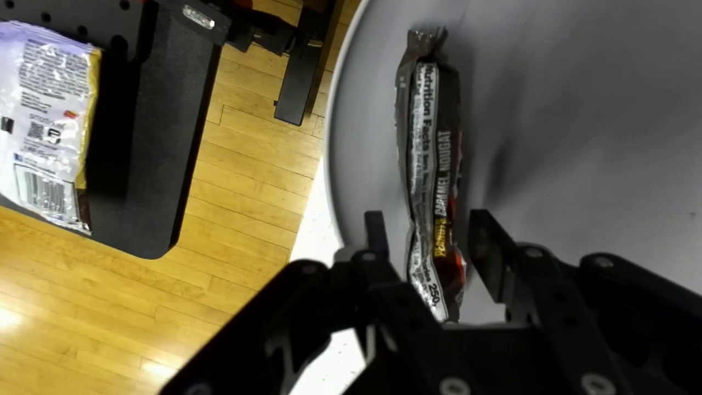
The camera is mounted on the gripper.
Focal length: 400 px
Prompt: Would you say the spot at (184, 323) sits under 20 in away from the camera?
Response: no

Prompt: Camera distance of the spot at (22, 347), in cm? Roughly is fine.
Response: roughly 150 cm

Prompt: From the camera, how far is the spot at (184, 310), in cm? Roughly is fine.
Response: roughly 135 cm

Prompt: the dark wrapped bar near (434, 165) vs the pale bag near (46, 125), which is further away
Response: the pale bag

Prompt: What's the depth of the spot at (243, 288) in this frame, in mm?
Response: roughly 1295 mm

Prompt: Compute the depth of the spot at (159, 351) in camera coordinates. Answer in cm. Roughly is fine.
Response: roughly 142 cm

